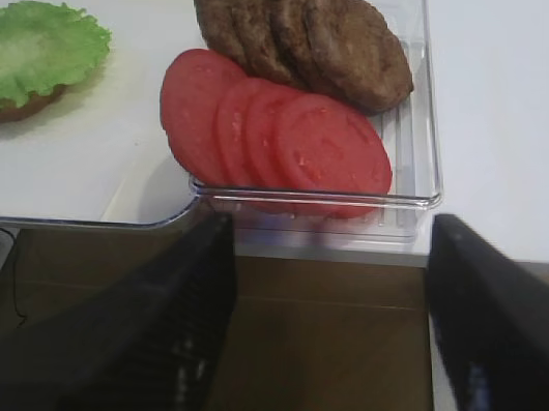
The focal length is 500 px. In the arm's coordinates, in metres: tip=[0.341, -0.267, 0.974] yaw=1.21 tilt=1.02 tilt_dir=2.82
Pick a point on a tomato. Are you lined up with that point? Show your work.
Tomato: pixel (201, 75)
Spot straight below the gripper: (353, 392)
Offset right in the image ≈ -0.078 m
Offset up in the image ≈ 0.148 m
Image right, in the arm's axes = (cos(yaw), sin(yaw)) = (cos(1.21), sin(1.21)) = (0.353, 0.936)
Image up, in the arm's axes = (-sin(yaw), cos(yaw)) = (-0.936, 0.353)
Move = offset right × image right + offset up × image up = -0.078 × (0.353, 0.936) + 0.148 × (-0.936, 0.353) = (-0.166, -0.021) m
Goal = tip + move = (0.341, -0.267) + (-0.166, -0.021) = (0.175, -0.288) m
Length of the move = √((-0.166)² + (-0.021)²) = 0.167 m
Lined up (within 0.02 m)? 0.167 ≥ 0.02, so no
